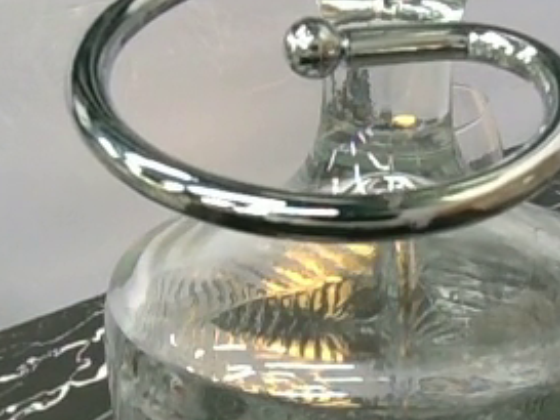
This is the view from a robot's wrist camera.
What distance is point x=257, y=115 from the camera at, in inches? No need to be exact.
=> Roughly 29 inches from the viewpoint.
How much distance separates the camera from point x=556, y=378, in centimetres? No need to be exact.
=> Depth: 8 centimetres.
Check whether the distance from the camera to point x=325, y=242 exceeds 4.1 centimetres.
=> yes
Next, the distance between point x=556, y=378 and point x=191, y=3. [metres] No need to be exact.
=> About 0.63 metres.
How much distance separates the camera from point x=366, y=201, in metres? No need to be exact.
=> That's 0.09 metres.
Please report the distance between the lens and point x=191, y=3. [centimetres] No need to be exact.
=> Around 67 centimetres.
